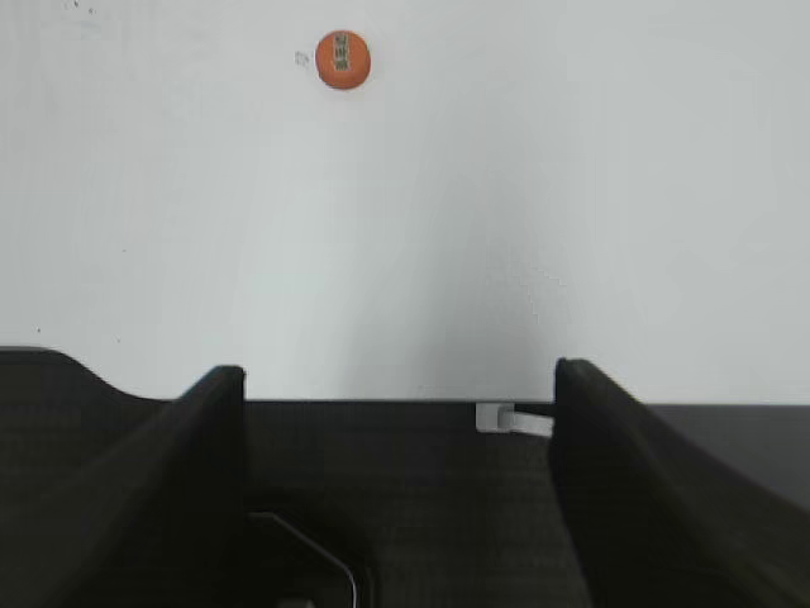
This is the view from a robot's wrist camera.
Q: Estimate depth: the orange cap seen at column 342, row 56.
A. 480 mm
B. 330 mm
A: B
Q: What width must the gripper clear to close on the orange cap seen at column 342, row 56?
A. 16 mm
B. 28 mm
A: B
